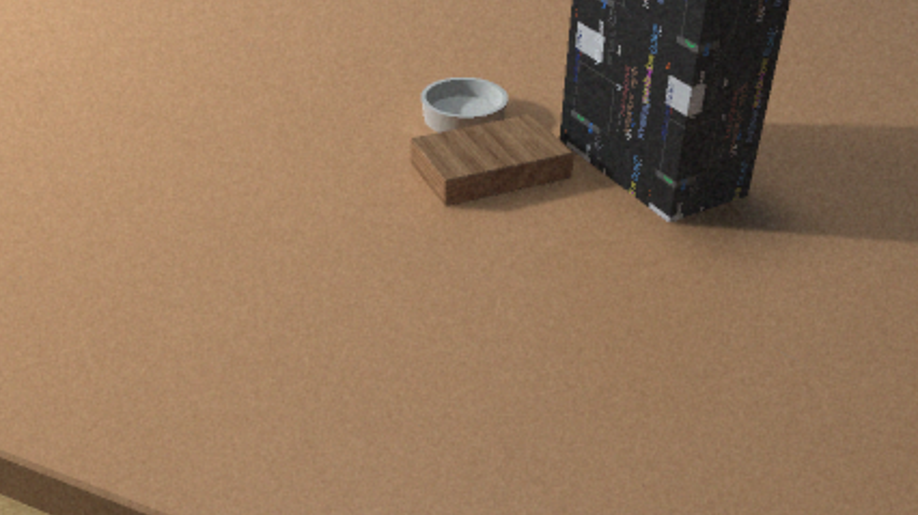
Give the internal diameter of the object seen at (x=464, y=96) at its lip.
5.0 cm
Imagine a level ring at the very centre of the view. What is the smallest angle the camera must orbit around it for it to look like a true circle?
53 degrees
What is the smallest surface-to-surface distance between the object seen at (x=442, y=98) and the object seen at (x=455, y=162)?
1.2 cm
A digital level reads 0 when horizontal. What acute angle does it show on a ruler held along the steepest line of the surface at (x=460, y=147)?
0 degrees
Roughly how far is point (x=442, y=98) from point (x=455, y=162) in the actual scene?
10.6 cm
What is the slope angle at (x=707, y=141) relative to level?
90 degrees
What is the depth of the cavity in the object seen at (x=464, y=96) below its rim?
1.2 cm
